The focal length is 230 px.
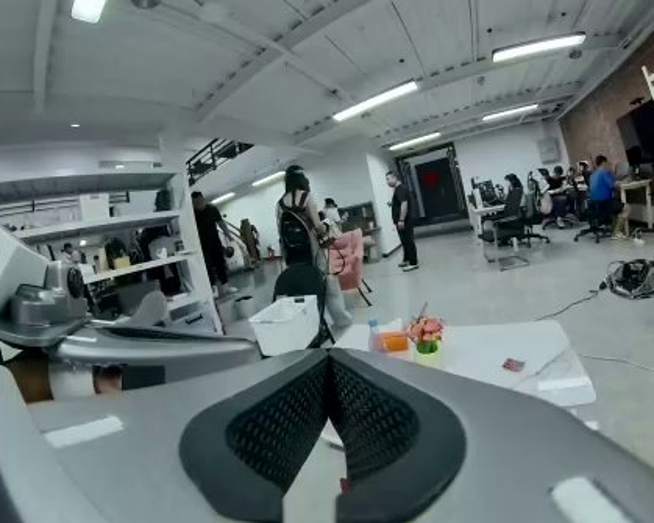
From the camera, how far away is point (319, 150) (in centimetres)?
505.5

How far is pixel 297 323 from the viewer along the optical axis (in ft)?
3.777

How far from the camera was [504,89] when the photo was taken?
3143 mm

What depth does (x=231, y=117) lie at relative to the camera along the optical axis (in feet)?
9.900

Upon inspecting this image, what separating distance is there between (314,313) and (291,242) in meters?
0.699

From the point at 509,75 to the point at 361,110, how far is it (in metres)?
2.858

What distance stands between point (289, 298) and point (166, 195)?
5.290 feet

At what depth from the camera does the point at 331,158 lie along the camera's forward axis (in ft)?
16.627

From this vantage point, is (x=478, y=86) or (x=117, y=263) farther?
(x=478, y=86)

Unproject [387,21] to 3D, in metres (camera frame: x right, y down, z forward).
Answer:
(0.605, -2.336, 1.590)

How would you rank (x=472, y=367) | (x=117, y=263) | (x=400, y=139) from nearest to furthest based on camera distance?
(x=472, y=367) → (x=117, y=263) → (x=400, y=139)

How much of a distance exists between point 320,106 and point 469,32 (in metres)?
2.341

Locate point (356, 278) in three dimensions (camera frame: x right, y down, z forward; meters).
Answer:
(0.332, 0.197, 2.652)

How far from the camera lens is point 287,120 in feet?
11.569

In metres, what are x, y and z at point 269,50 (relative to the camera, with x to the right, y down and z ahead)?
(-0.573, -2.019, 1.728)

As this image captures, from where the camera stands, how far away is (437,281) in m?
2.840

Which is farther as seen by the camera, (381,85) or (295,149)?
(295,149)

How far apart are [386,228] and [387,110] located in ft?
8.175

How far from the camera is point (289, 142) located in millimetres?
4095

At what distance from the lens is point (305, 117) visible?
11.599 feet

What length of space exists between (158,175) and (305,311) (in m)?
1.981

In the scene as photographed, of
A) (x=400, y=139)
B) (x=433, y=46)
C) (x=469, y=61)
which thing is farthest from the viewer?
(x=400, y=139)
